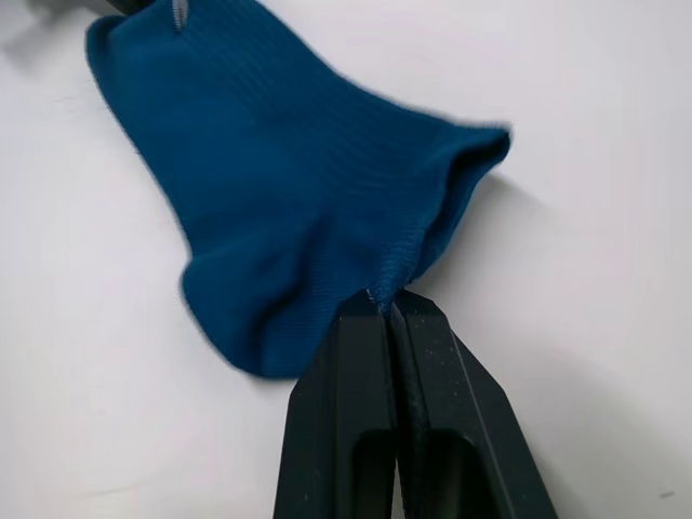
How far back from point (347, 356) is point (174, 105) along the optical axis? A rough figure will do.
9 cm
